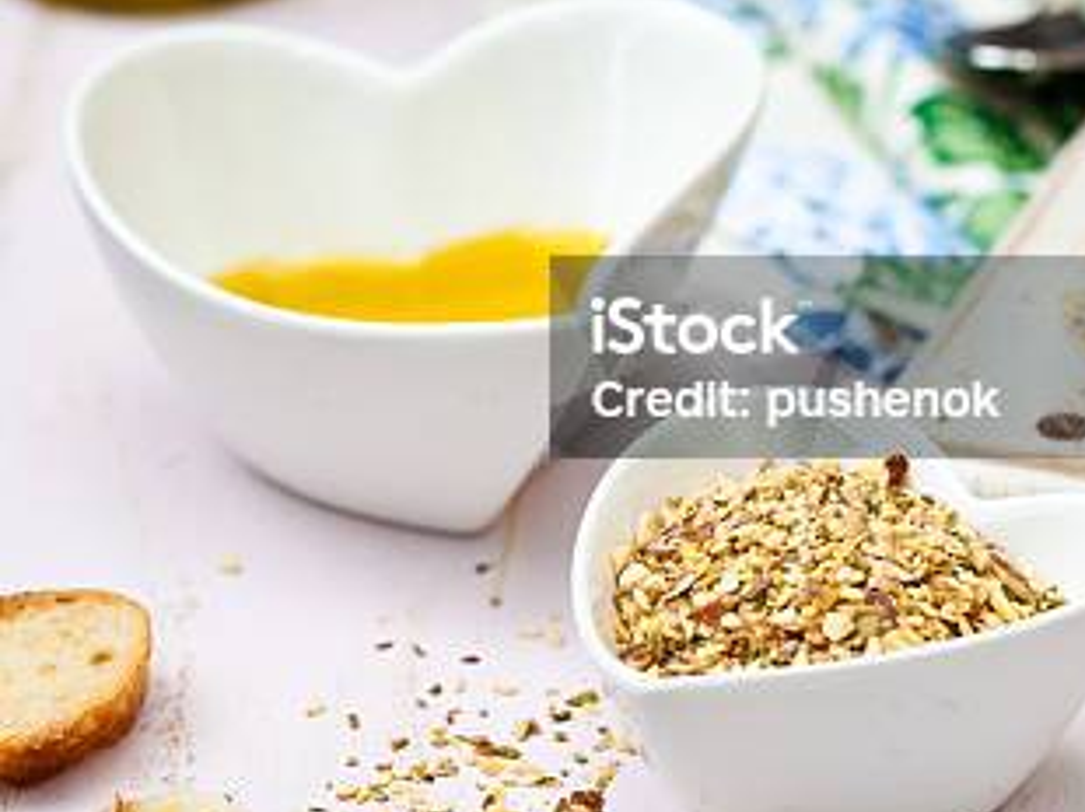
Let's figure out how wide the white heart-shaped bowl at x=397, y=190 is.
It's about 11.6cm across.
